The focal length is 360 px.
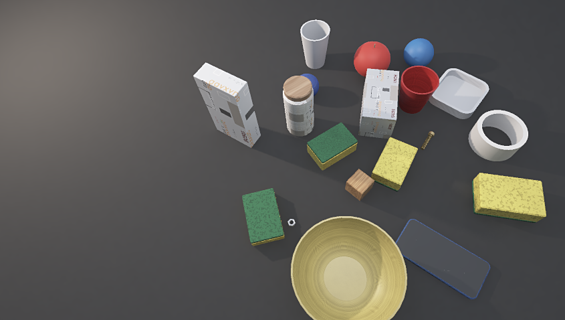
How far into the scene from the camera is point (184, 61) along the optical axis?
932 mm

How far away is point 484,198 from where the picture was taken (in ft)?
2.16

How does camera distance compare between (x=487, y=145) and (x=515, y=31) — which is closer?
(x=487, y=145)

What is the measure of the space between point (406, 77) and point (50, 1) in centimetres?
107.4

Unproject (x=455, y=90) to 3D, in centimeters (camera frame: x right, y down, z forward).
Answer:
(39.5, -15.9, 81.7)

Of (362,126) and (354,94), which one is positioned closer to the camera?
(362,126)

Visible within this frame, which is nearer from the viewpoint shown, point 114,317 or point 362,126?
point 114,317

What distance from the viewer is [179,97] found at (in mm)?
878

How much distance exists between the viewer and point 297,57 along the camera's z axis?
90.8cm

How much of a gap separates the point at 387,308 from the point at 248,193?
1.107 feet

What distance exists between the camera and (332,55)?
0.90m

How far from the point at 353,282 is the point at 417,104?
0.39 m

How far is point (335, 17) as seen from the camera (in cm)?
96.3

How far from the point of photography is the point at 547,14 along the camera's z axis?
0.91 m

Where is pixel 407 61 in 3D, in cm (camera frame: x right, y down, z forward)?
(29.0, -22.9, 83.3)

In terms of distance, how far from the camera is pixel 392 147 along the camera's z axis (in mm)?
725

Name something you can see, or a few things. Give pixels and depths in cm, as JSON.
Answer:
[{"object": "tray", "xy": [459, 93], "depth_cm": 81.2}, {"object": "sponge", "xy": [394, 164], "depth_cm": 70.7}, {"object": "bowl", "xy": [348, 271], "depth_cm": 65.1}]

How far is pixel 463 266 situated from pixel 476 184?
161mm
